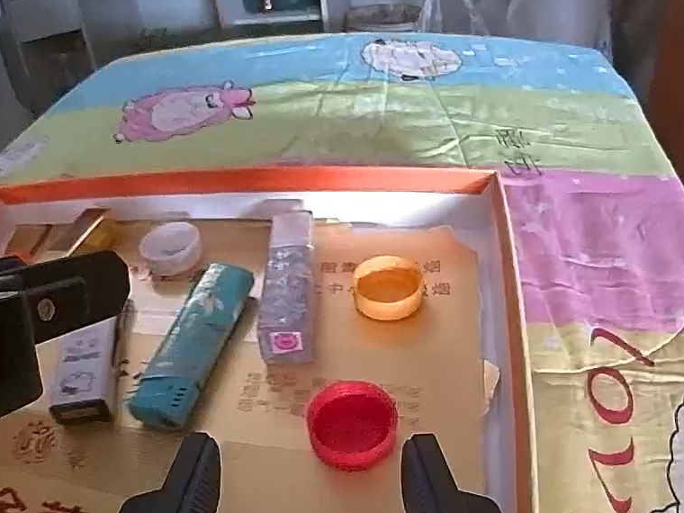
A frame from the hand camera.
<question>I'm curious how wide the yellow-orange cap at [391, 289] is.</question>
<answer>Approx. 3.1 cm</answer>
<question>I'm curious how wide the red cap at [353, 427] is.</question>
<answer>Approx. 3.1 cm</answer>
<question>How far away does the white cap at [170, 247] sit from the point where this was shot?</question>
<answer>Approx. 26.9 cm</answer>
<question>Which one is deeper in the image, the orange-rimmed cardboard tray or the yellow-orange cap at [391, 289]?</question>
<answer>The yellow-orange cap</answer>
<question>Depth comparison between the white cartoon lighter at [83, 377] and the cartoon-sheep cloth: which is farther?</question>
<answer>The cartoon-sheep cloth</answer>
